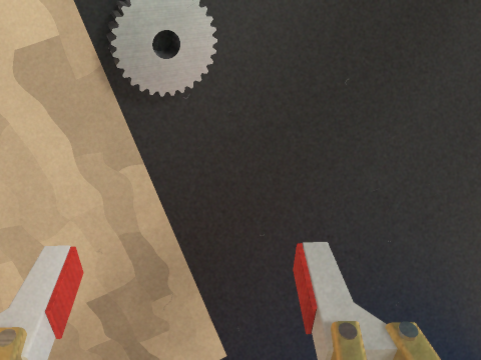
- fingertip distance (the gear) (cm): 10
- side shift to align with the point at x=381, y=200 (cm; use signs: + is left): -13
